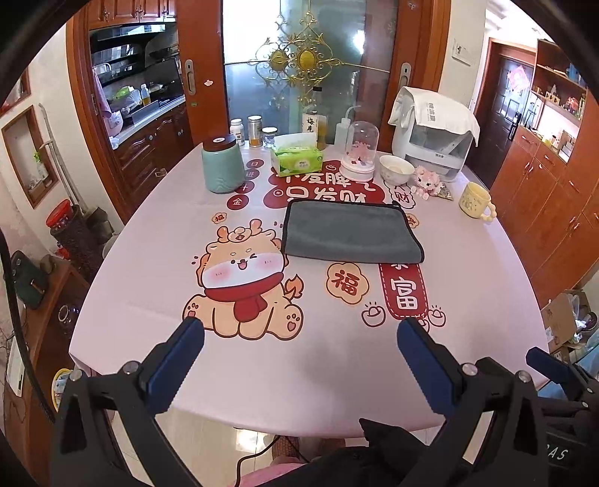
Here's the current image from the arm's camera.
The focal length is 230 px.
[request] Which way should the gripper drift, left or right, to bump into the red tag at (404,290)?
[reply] right
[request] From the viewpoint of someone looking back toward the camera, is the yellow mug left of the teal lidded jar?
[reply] yes
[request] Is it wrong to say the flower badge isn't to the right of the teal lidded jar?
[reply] yes
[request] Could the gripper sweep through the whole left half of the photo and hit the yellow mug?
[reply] no
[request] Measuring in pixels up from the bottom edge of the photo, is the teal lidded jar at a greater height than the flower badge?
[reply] yes
